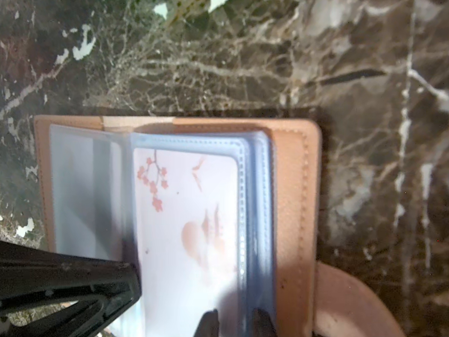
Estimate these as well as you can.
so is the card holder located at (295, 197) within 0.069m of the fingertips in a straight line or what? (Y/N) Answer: Y
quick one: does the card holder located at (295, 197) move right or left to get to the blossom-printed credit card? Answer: left
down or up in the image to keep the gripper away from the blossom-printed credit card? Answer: down
